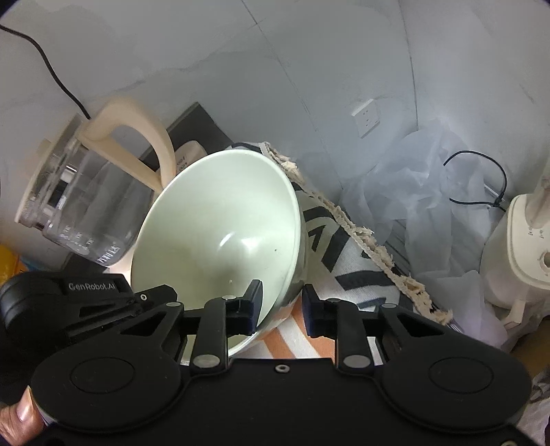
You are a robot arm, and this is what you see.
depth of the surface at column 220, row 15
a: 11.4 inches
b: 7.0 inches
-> a
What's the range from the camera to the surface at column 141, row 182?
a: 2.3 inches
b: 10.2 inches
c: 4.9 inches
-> b
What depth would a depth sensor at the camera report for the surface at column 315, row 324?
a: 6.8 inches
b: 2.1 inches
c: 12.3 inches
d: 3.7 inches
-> d
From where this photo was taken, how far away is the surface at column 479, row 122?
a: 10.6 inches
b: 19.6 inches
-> b
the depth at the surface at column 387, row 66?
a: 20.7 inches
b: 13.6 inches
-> a
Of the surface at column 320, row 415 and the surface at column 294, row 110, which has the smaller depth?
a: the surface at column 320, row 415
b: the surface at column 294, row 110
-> a
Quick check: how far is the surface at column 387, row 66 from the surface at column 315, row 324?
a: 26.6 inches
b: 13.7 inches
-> a
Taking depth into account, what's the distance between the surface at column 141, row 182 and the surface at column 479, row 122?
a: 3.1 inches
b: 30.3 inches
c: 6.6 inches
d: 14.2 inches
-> b
